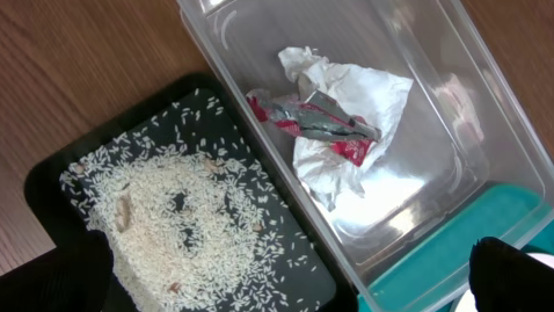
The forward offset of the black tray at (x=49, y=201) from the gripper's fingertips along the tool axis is 20 cm.
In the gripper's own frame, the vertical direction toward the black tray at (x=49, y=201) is down.
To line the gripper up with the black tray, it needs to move 22 cm to the left.
